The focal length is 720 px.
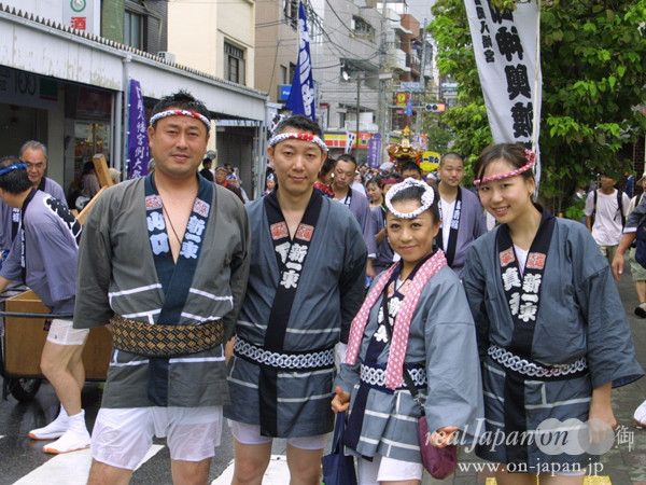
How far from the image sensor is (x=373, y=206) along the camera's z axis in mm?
9758

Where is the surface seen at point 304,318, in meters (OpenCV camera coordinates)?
(-0.09, 0.37, 3.51)

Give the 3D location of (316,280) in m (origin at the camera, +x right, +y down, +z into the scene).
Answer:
(-0.03, 0.19, 3.56)

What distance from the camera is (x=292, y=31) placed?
34.8 metres

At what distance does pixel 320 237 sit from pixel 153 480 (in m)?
2.31

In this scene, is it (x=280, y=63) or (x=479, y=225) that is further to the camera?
(x=280, y=63)

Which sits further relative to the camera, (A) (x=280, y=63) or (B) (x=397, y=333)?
(A) (x=280, y=63)

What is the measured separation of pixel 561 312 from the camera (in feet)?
10.3

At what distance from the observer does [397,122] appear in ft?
229

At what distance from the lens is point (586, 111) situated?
19.9ft

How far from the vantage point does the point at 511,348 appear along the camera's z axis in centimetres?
321

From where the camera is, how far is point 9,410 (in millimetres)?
6211

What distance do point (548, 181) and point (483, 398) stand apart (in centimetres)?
356

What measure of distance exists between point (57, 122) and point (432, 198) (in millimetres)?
12876

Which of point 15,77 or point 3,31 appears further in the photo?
point 15,77

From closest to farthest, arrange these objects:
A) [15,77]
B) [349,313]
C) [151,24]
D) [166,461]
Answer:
[349,313], [166,461], [15,77], [151,24]

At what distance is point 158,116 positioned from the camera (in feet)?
11.2

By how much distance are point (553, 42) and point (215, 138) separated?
1742 cm

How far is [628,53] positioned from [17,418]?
5.82 meters

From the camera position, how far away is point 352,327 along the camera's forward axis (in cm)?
334

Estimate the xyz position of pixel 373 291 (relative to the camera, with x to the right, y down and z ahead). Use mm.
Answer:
(234, 229, 3369)

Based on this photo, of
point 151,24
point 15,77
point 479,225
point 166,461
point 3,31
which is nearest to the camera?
point 166,461

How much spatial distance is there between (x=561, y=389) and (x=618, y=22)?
3.84 meters
